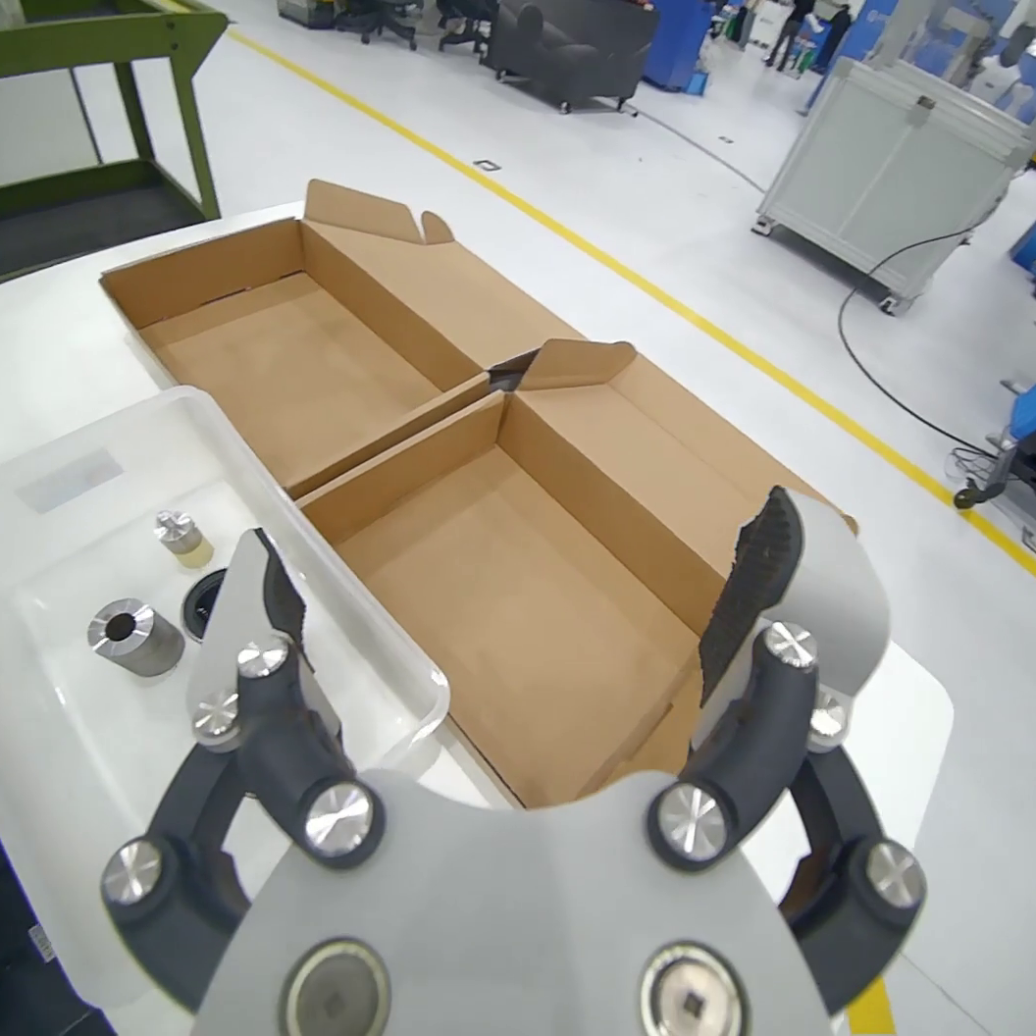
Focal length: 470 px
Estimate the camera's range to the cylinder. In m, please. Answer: 0.28
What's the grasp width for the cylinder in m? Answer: 0.06
